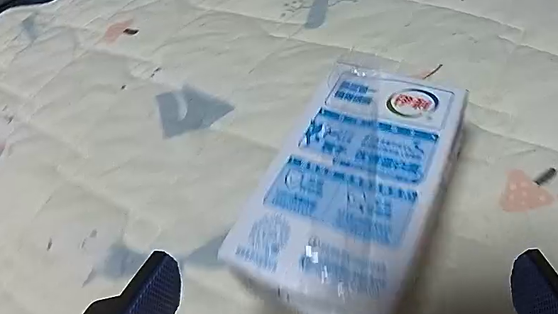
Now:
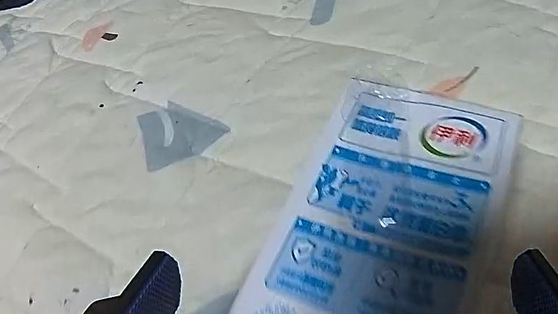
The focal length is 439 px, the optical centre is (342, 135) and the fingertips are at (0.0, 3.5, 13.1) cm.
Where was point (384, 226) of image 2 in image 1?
[356, 163]
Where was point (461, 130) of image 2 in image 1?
[418, 98]
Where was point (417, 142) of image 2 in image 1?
[384, 106]
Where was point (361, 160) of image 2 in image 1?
[341, 118]
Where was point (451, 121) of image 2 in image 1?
[411, 92]
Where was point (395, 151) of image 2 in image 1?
[366, 112]
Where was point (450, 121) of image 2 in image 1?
[410, 92]
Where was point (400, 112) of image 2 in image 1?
[372, 86]
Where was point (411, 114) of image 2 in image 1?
[381, 87]
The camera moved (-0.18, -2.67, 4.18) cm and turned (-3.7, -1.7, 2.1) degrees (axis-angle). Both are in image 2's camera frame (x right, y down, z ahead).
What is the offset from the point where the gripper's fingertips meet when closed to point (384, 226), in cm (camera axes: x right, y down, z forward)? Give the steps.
Match in image 1: (356, 163)
Lens distortion: small
With the camera's turn undone = (356, 163) rotated by (3.7, 1.7, -2.1) degrees = (370, 134)
Shift in y = 134 - 226 = -92 px
Pixels from centre = 134 - 135 = -1 px
Depth = (focal length · move down - pixels from centre · move ahead) / shift = (439 · (-2.67) - (-1) · 4.18) / (-92) = (-1172.13 - (-4.18)) / (-92) = -1167.95 / (-92) = 12.7 cm
Right of the camera = (x - centre x) · depth / focal length = (384 - 342) · 12.7 / 439 = 1.2 cm
Down from the camera = (y - centre y) · depth / focal length = (226 - 135) · 12.7 / 439 = 2.6 cm
Offset = (right, down, depth) - fingertips = (1.2, 2.6, 12.7) - (0.0, 3.5, 13.1) = (1.2, -0.9, -0.4) cm
If I closed now, would that point be between the fingertips? yes
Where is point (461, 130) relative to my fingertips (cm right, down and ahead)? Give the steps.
Match in image 1: (418, 98)
Lens distortion: small
With the camera's turn undone = (418, 98) rotated by (3.7, 1.7, -2.1) degrees = (430, 66)
Shift in y = 66 - 130 = -64 px
Pixels from centre = 66 - 135 = -69 px
Depth = (focal length · move down - pixels from centre · move ahead) / shift = (439 · (-2.67) - (-69) · 4.18) / (-64) = (-1172.13 - (-288.42)) / (-64) = -883.71 / (-64) = 13.8 cm
Right of the camera = (x - centre x) · depth / focal length = (461 - 342) · 13.8 / 439 = 3.7 cm
Down from the camera = (y - centre y) · depth / focal length = (130 - 135) · 13.8 / 439 = -0.2 cm
Offset = (right, down, depth) - fingertips = (3.7, -0.2, 13.8) - (0.0, 3.5, 13.1) = (3.7, -3.7, 0.7) cm
If I closed now, would that point be between the fingertips? no
